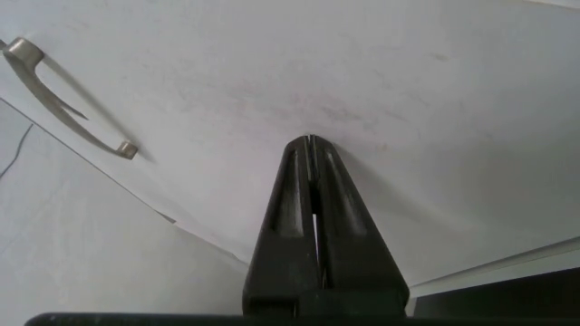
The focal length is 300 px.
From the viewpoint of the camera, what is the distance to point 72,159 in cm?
94.9
